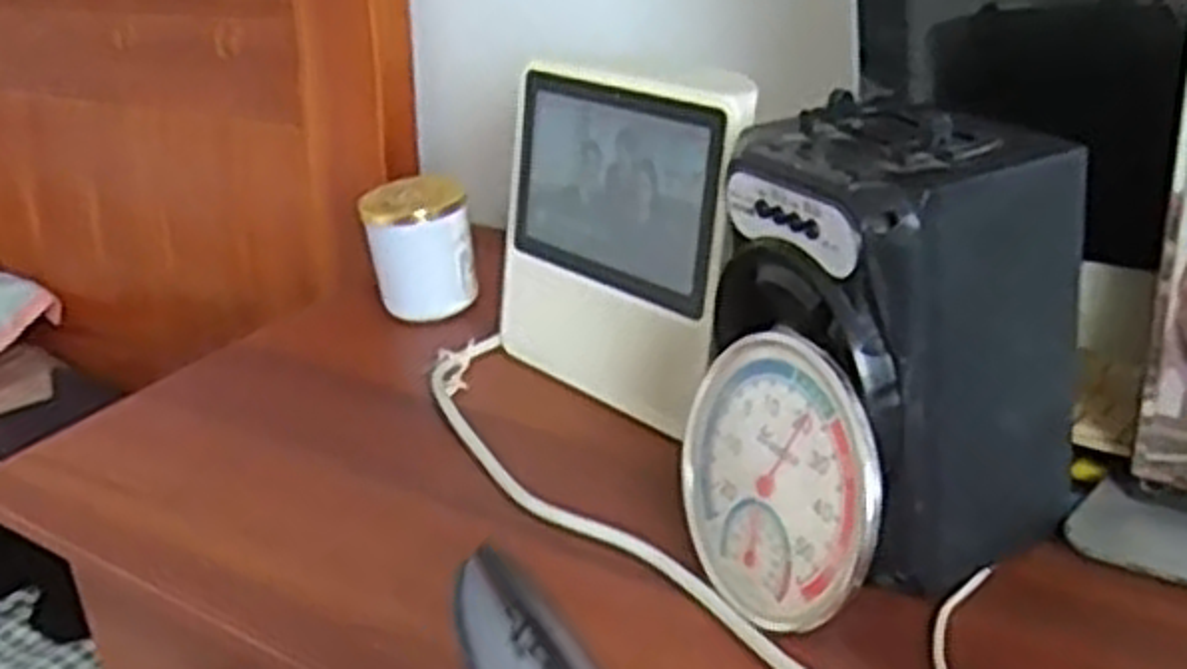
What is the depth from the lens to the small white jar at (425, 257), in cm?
88.2
